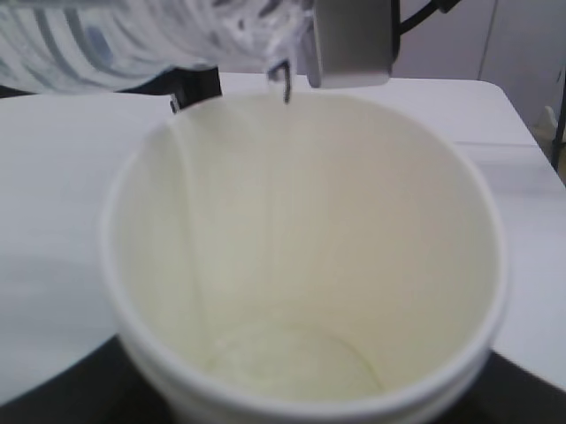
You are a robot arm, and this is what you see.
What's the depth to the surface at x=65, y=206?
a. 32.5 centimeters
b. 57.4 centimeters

a

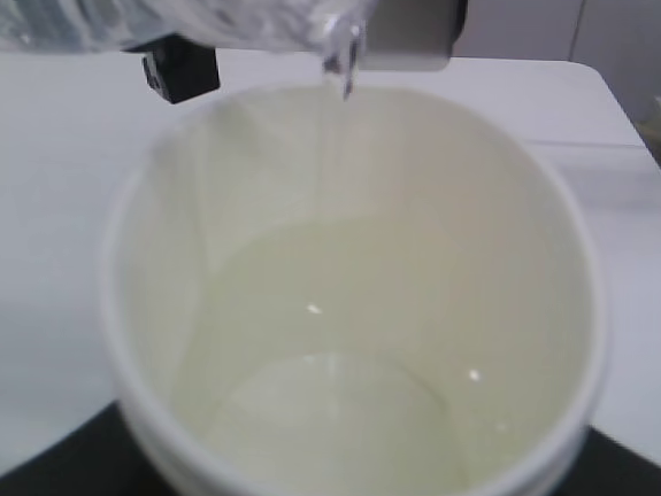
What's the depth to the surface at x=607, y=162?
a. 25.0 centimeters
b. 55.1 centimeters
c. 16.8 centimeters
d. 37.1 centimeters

d

